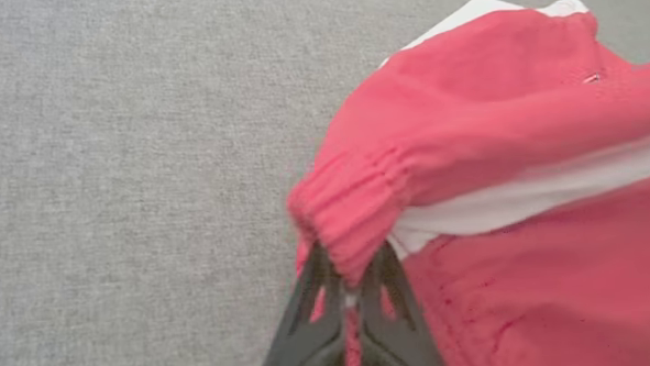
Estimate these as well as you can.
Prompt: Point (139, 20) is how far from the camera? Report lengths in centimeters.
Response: 24.2 centimeters

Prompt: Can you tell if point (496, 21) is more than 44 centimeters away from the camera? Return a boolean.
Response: False

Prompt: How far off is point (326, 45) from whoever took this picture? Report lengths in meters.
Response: 0.263 meters

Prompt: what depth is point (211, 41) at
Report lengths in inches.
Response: 9.6 inches

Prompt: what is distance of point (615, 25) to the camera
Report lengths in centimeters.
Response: 36.1 centimeters

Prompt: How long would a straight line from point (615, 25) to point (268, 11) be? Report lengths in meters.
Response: 0.245 meters

